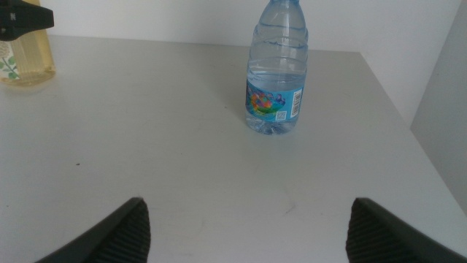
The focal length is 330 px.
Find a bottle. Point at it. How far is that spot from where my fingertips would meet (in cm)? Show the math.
Where the fingertips would meet: pixel (251, 219), depth ≈ 11.9 cm
Bottle: pixel (276, 70), depth ≈ 34.4 cm
Ahead = object depth - fingertip depth = 34.4 - 11.9 = 22.5 cm
Right of the fingertips ≈ 3.8 cm
Down from the fingertips ≈ -9.5 cm
Distance = √(ahead² + right² + down²) = √(22.5² + 3.8² + (-9.5)²) = 24.7 cm
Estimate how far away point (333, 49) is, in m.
0.604
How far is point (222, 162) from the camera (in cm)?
34.9
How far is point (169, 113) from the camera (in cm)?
42.1
